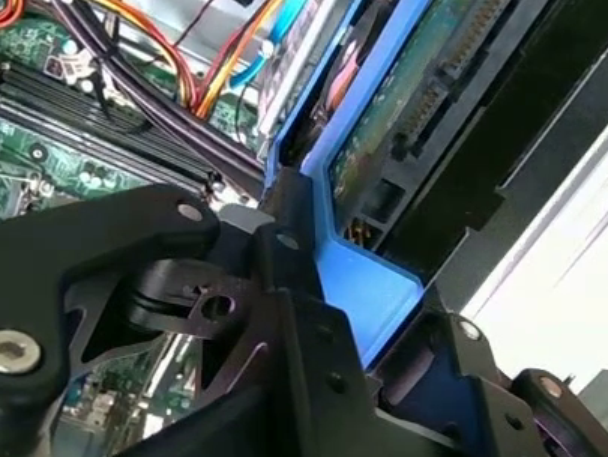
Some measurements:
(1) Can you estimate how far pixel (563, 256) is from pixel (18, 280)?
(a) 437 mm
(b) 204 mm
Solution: (a)
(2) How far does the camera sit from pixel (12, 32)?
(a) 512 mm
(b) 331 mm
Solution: (b)
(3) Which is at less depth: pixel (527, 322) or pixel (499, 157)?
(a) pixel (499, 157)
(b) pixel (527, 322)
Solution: (a)
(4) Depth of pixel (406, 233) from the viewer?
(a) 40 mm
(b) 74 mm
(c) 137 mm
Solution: (c)
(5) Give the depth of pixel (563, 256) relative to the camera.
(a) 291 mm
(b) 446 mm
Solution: (b)
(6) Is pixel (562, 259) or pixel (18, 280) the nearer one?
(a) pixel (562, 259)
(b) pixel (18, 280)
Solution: (b)
